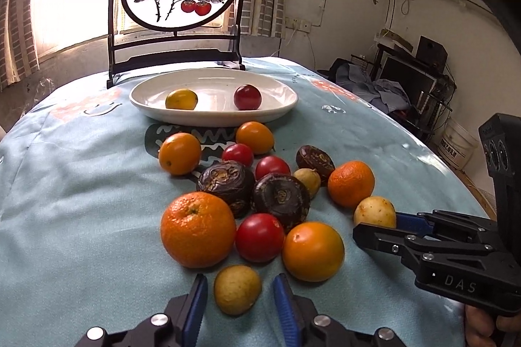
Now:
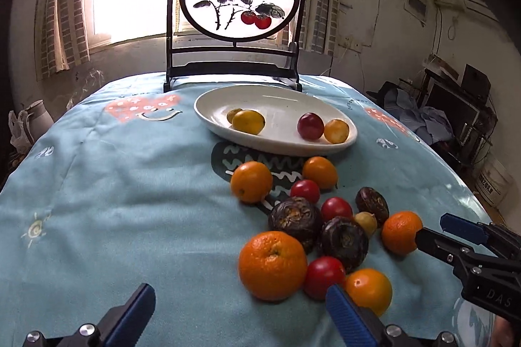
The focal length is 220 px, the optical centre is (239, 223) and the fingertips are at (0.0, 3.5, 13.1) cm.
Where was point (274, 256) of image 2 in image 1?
[192, 215]
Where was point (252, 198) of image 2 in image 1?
[181, 170]
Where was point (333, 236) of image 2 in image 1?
[266, 192]
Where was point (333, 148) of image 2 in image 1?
[268, 113]
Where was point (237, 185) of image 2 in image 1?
[164, 158]
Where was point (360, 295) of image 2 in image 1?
[302, 251]
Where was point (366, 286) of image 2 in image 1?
[309, 240]
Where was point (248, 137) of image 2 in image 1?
[179, 113]
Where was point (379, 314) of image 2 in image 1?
[330, 271]
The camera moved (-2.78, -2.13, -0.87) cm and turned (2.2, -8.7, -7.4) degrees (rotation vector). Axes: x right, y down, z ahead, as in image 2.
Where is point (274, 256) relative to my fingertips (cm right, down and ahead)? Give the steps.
Match in image 1: (192, 215)
Lens distortion: small
With the camera's turn undone = (192, 215) rotated by (-2.2, 8.7, 7.4) degrees = (227, 220)
Shift in x = 227 − 274 = -47 px
Pixels from centre = 227 − 239 = -12 px
Depth = (focal length × move right − pixels from centre × move ahead) ÷ shift = (220 × (-2.78) − (-12) × (-0.87)) ÷ (-47) = (-611.6 − 10.44) ÷ (-47) = -622.04 ÷ (-47) = 13.2 cm
Right of the camera = (x − centre x) × depth ÷ focal length = (274 − 239) × 13.2 ÷ 220 = 2.1 cm
Down from the camera = (y − centre y) × depth ÷ focal length = (256 − 223) × 13.2 ÷ 220 = 2.0 cm
From the fingertips = (right, down, depth) − fingertips = (2.1, 2.0, 13.2) − (0.0, 3.5, 13.1) = (2.1, -1.5, 0.1) cm
Between the fingers? maybe
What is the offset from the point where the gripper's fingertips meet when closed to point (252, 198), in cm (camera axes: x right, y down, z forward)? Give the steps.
Match in image 1: (181, 170)
Lens distortion: too large to triangulate
Depth ≈ 19.2 cm
Right of the camera = (x − centre x) × depth ÷ focal length = (252 − 239) × 19.2 ÷ 220 = 1.1 cm
Down from the camera = (y − centre y) × depth ÷ focal length = (198 − 223) × 19.2 ÷ 220 = -2.2 cm
From the fingertips = (right, down, depth) − fingertips = (1.1, -2.2, 19.2) − (0.0, 3.5, 13.1) = (1.1, -5.7, 6.1) cm
Between the fingers? no
